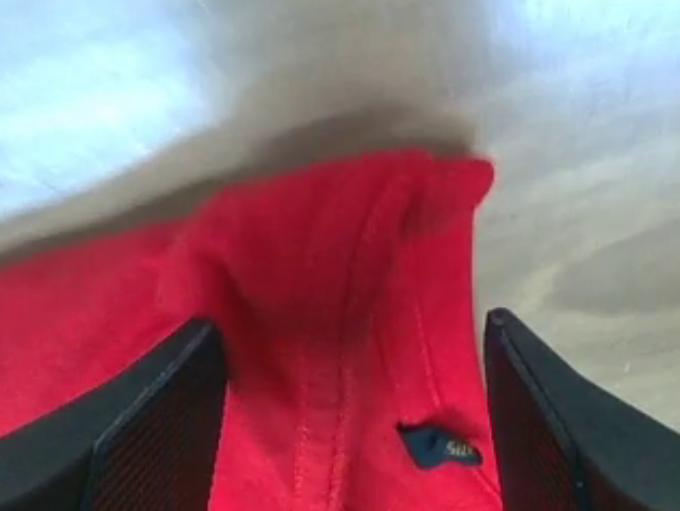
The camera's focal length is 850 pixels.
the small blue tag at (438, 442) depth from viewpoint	8.0 inches
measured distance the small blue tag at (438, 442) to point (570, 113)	3.3 inches
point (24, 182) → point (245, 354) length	2.2 inches
